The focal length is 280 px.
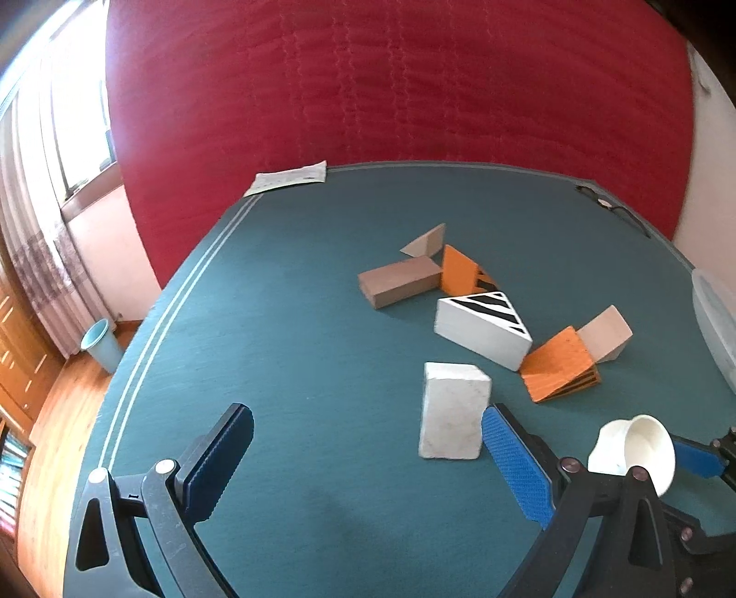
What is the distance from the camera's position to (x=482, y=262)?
0.236m

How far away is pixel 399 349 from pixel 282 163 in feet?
1.679

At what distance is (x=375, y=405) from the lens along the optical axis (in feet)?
0.490

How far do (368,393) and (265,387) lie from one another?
6.3 cm

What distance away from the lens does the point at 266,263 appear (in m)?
0.261

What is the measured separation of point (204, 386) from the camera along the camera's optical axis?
16.3cm

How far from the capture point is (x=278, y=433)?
5.52 inches

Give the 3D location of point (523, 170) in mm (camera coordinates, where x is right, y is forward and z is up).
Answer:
(316, 465, 314)

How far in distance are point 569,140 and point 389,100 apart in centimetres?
41.6

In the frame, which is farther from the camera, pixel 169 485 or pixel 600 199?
pixel 600 199

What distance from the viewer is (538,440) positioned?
0.078m

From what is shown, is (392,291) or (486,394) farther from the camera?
(392,291)

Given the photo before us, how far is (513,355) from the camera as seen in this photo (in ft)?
0.484

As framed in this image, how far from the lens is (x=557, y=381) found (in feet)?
0.436

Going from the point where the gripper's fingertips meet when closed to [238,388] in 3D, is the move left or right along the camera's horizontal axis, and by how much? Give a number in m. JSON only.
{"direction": "left", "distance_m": 0.082}

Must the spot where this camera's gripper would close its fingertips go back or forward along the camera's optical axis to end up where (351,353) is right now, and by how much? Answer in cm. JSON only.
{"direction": "forward", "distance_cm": 4.6}

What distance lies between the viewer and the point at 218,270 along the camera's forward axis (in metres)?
0.262

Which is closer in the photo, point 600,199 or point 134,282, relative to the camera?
point 600,199

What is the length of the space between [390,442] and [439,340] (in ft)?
0.242

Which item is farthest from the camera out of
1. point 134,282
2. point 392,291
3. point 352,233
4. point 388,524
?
point 134,282

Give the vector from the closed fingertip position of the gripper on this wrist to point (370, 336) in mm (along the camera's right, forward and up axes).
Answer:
(0, 55, 26)

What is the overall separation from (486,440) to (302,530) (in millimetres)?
92

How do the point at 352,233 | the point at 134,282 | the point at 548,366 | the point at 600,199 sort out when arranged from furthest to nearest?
1. the point at 134,282
2. the point at 600,199
3. the point at 352,233
4. the point at 548,366

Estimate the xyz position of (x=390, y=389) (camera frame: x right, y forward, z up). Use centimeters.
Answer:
(1.1, 15.6, -3.7)

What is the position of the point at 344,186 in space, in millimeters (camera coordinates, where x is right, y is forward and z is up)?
(-41, 400, 208)

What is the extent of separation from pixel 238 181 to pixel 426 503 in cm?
64.1

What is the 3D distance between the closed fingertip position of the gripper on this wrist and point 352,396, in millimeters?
26
